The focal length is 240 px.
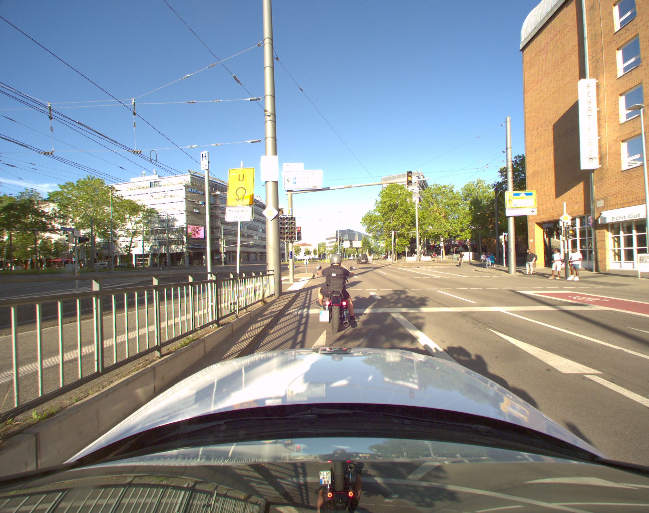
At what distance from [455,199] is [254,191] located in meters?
68.4

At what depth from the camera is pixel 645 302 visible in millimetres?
7362

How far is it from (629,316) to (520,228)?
34.5 meters

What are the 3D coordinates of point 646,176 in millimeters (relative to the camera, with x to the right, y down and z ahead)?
(17438, -4269, 13324)

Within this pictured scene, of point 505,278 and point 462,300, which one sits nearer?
point 462,300

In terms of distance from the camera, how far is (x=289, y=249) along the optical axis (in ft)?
46.4

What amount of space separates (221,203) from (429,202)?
67881mm

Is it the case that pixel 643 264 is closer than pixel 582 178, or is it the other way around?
pixel 643 264

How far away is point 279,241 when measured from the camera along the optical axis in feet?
29.3

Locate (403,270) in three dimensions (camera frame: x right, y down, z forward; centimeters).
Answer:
(717, 151, 2339)

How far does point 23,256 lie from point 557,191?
110 meters

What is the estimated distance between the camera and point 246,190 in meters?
5.48

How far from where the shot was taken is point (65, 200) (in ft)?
173

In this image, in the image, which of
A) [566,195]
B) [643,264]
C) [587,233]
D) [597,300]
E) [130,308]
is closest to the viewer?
[130,308]

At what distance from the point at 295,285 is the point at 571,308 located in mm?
10201

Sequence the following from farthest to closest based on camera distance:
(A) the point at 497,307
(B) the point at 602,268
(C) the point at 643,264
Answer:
1. (B) the point at 602,268
2. (C) the point at 643,264
3. (A) the point at 497,307

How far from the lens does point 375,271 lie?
22.7m

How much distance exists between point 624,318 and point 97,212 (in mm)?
70026

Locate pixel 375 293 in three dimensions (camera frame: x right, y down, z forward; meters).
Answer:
(1.86, 1.53, 9.66)

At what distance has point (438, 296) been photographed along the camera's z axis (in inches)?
354

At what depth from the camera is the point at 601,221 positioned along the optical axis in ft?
50.3

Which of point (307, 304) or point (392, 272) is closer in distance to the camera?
point (307, 304)

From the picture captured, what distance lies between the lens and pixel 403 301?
808cm
